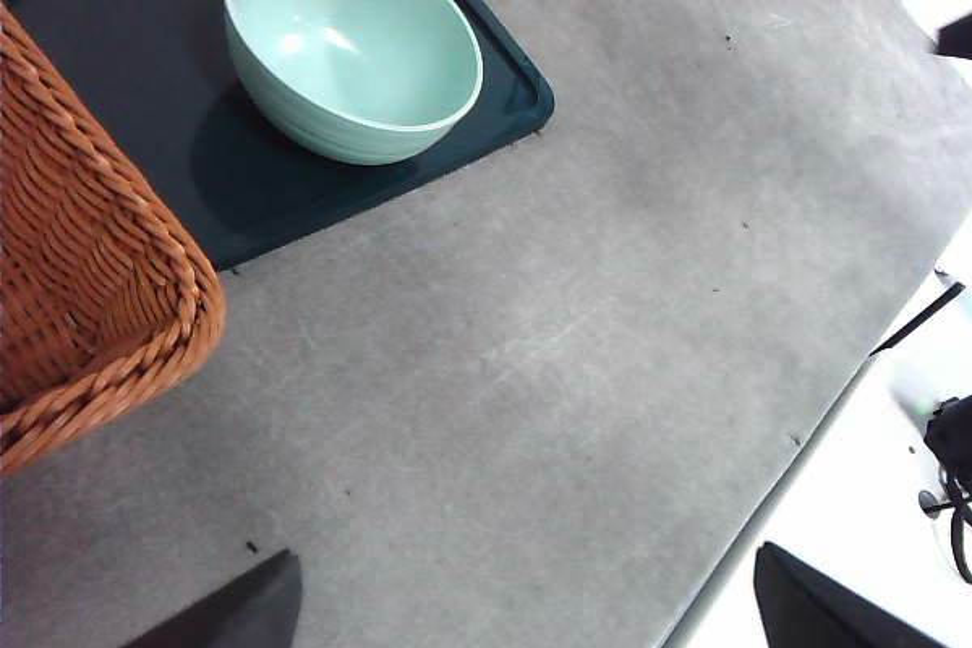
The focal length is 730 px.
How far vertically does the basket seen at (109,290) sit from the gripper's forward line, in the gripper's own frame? Up by 0.4 inches.
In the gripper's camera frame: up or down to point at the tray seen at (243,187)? Up.
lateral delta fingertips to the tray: Left by 5.3 inches.
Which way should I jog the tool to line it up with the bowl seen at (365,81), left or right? Left.
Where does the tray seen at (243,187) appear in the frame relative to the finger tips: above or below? Above.
